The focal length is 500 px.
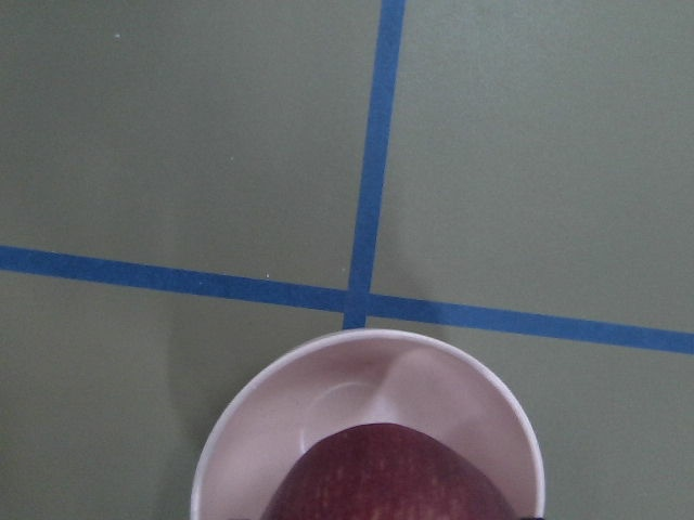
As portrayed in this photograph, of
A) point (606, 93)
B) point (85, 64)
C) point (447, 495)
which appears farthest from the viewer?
point (606, 93)

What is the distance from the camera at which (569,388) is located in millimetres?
237

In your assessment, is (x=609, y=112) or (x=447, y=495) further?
(x=609, y=112)

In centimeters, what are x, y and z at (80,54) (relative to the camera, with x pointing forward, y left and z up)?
(20.3, 10.8, 8.4)

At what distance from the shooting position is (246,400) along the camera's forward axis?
181mm

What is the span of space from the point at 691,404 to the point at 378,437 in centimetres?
17.6

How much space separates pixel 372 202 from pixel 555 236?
8.6cm

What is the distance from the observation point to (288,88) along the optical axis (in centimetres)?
21.2

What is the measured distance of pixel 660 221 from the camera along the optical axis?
23.4cm

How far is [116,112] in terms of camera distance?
8.13 inches

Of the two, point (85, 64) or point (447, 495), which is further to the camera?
point (85, 64)

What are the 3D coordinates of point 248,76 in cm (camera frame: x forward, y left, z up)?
(21.0, 4.1, 7.8)

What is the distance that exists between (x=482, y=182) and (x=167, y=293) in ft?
0.477

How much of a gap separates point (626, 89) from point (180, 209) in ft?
0.671

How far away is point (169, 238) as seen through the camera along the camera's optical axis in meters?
0.213

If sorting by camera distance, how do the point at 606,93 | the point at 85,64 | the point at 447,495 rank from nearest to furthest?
1. the point at 447,495
2. the point at 85,64
3. the point at 606,93

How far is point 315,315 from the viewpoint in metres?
0.222

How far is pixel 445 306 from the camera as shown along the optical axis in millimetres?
227

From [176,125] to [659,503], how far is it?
0.289 metres

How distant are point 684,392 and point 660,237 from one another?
77mm

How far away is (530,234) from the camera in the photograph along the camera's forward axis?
228 mm

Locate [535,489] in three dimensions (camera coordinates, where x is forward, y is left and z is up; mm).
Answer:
(180, -67, -81)
